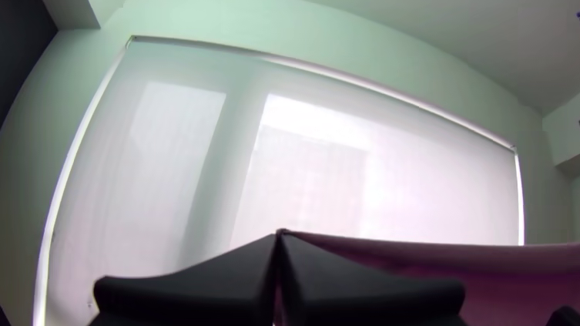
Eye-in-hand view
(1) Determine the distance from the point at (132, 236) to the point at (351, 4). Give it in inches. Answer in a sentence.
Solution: Going straight from the point at (132, 236) to the point at (351, 4) covers 50.7 inches.
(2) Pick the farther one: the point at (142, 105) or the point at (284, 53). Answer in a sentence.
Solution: Of the pair the point at (142, 105) and the point at (284, 53), the one farther out is the point at (284, 53).
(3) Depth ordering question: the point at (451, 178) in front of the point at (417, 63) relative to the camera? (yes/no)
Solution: Yes.
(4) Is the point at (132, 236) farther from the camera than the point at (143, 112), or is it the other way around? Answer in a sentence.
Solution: Between the point at (132, 236) and the point at (143, 112), the object deeper in the scene is the point at (143, 112).
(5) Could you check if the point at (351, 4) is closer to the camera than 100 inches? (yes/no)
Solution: Yes.
